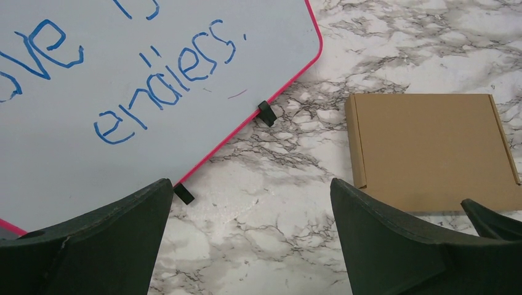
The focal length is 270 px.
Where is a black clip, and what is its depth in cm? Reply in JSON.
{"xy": [267, 116], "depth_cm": 35.8}
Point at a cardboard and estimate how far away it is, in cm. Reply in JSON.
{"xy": [432, 159], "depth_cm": 33.6}
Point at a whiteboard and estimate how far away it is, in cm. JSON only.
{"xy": [138, 78], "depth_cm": 27.1}
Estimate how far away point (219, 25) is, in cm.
29.8
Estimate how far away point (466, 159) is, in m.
0.34
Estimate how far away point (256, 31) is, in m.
0.33
